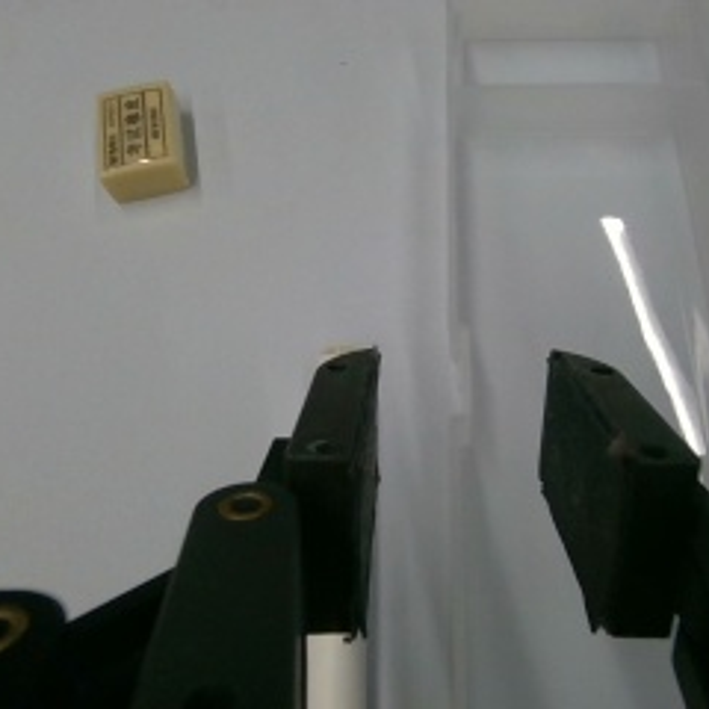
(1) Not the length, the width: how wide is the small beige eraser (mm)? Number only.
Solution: 24
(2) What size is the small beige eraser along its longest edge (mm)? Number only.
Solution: 35
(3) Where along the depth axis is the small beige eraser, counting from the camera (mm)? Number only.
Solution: 185
